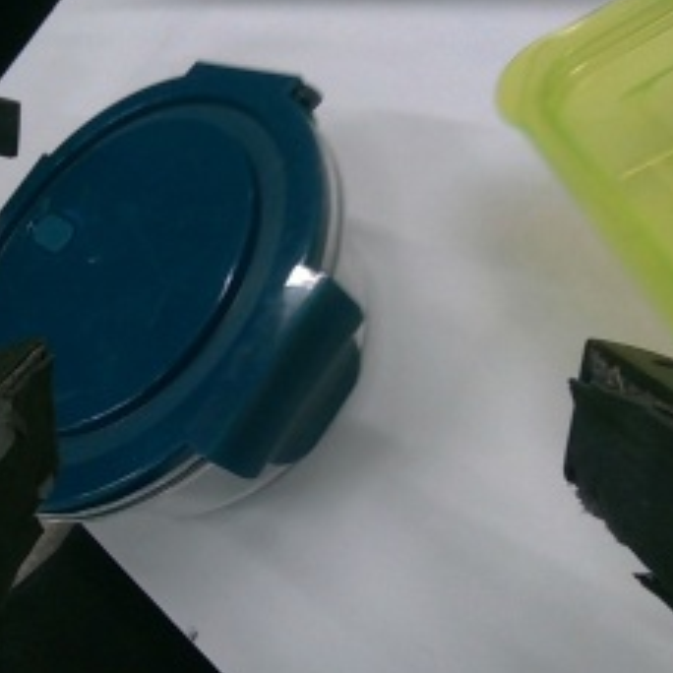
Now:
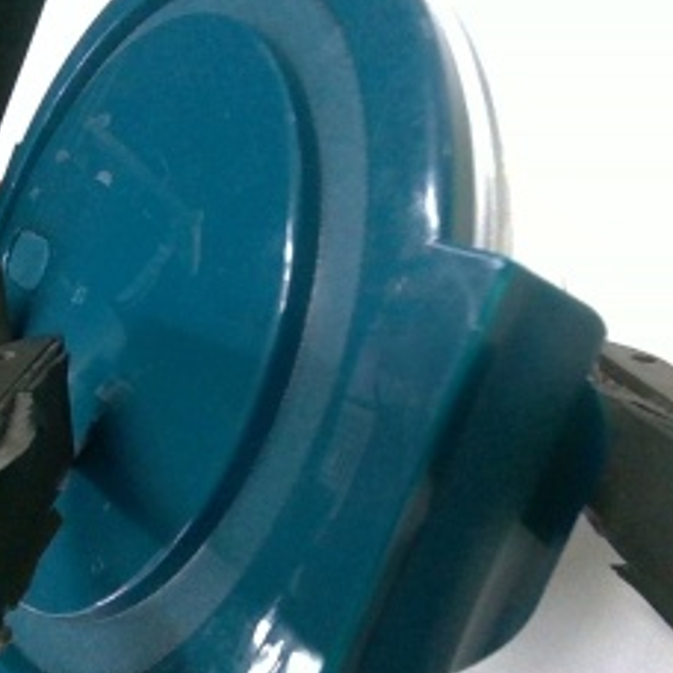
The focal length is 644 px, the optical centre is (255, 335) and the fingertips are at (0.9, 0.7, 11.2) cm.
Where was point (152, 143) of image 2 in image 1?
[160, 188]
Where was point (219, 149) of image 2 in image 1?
[206, 201]
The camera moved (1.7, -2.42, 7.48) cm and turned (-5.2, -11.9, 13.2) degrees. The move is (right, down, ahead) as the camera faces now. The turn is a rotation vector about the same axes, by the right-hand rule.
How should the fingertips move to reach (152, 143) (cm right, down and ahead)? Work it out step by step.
Match in image 1: (160, 188)
Lens distortion: small
Without the rotation = (160, 188) rotated by (5.2, 11.9, -13.2) degrees = (255, 139)
Shift in x = 255 - 152 = 103 px
Pixels from centre = 255 - 255 = 0 px
Depth = (focal length * move right - pixels from centre * move ahead) / shift = (644 * 1.7 - 0 * 7.48) / 103 = (1094.8 - 0) / 103 = 1094.8 / 103 = 10.6 cm
Right of the camera = (x - centre x) * depth / focal length = (152 - 255) * 10.6 / 644 = -1.7 cm
Down from the camera = (y - centre y) * depth / focal length = (143 - 335) * 10.6 / 644 = -3.2 cm
From the fingertips = (right, down, depth) - fingertips = (-1.7, -3.2, 10.6) - (0.9, 0.7, 11.2) = (-2.6, -3.9, -0.6) cm
Between the fingers? no
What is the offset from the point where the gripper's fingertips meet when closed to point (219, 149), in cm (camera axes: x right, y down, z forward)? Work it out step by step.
Match in image 1: (206, 201)
Lens distortion: small
Without the rotation = (206, 201) rotated by (5.2, 11.9, -13.2) degrees = (303, 139)
Shift in x = 303 - 219 = 84 px
Pixels from centre = 303 - 255 = 48 px
Depth = (focal length * move right - pixels from centre * move ahead) / shift = (644 * 1.7 - 48 * 7.48) / 84 = (1094.8 - 359.04) / 84 = 735.76 / 84 = 8.8 cm
Right of the camera = (x - centre x) * depth / focal length = (219 - 255) * 8.8 / 644 = -0.5 cm
Down from the camera = (y - centre y) * depth / focal length = (149 - 335) * 8.8 / 644 = -2.5 cm
From the fingertips = (right, down, depth) - fingertips = (-0.5, -2.5, 8.8) - (0.9, 0.7, 11.2) = (-1.4, -3.2, -2.4) cm
Between the fingers? no
